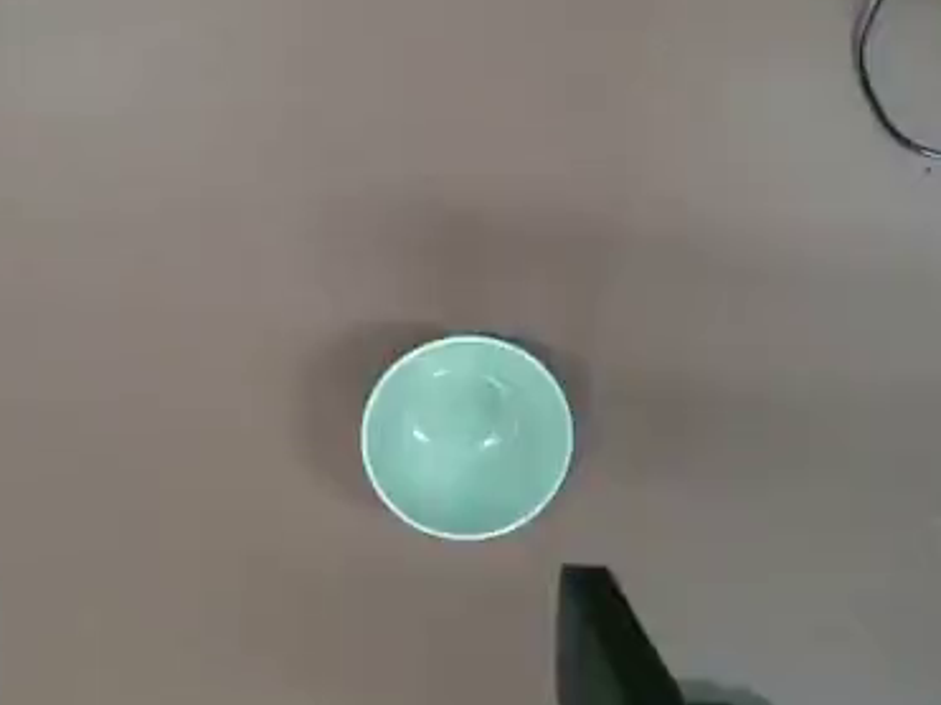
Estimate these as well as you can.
Operator: Judging by the image, how wide do you think the small green bowl is, in m? Answer in JSON.
Robot: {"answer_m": 0.123}
Operator: What is the distance between the camera and the small green bowl, in m? Answer in JSON.
Robot: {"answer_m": 0.598}
